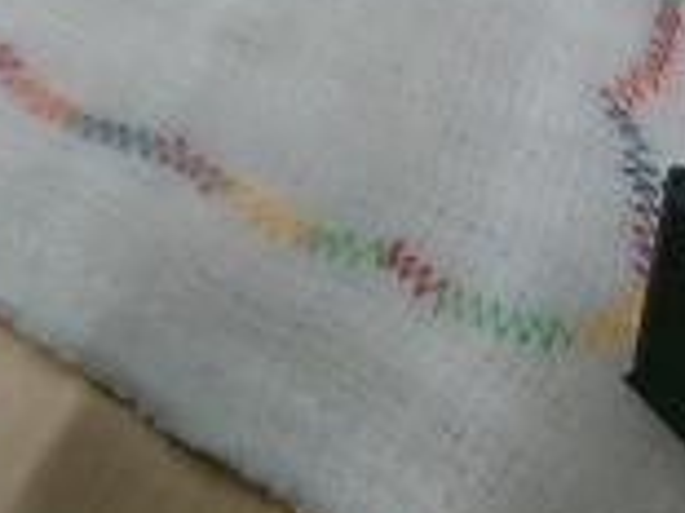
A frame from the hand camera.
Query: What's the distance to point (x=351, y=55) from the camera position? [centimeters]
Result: Roughly 13.9 cm.
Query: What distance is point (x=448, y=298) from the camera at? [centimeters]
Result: Roughly 12.4 cm.
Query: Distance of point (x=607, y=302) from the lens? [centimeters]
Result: Roughly 12.5 cm.
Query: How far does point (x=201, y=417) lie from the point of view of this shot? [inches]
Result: Roughly 4.5 in.
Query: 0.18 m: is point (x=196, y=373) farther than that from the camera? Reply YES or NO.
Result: NO.
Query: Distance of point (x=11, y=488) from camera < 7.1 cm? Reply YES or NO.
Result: NO.
